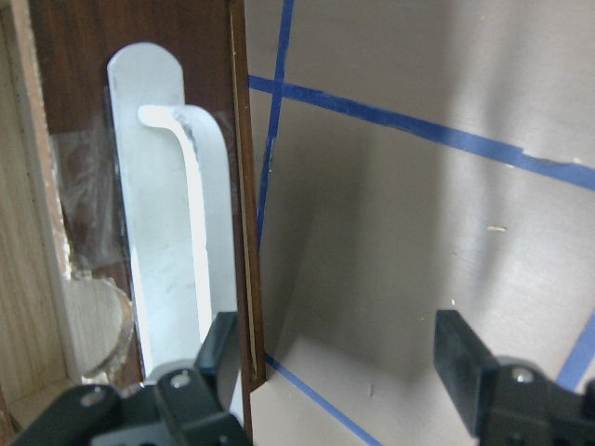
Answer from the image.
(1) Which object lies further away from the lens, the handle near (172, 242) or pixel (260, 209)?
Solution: Pixel (260, 209) is deeper.
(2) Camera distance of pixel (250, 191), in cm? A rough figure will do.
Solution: Its depth is about 35 cm.
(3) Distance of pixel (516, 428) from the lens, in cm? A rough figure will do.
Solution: About 8 cm from the camera.
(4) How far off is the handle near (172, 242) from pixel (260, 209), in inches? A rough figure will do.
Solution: About 7 in, straight-line.
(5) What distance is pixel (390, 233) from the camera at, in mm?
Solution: About 281 mm from the camera.
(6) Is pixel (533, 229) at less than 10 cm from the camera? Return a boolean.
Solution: False
